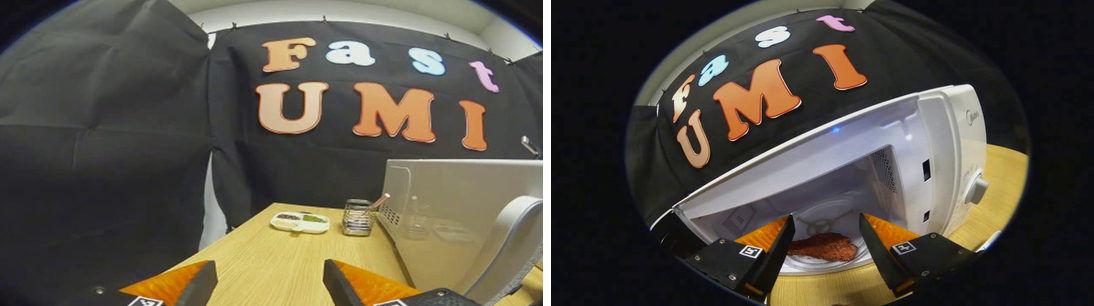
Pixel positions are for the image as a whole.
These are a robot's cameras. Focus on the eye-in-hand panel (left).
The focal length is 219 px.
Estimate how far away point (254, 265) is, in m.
0.38
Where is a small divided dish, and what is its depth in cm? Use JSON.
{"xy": [299, 221], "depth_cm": 61.4}
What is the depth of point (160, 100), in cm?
77.0
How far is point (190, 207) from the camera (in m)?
0.99
